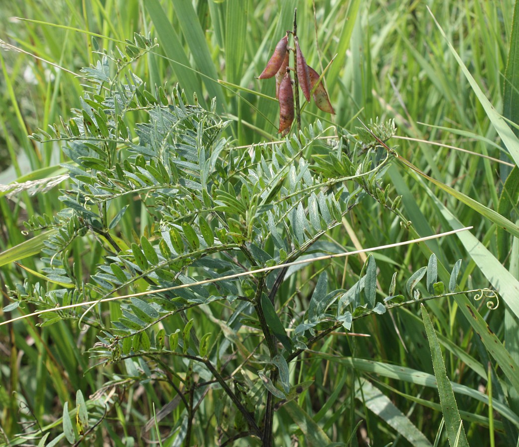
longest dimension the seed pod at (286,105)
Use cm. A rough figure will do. ~3 centimetres
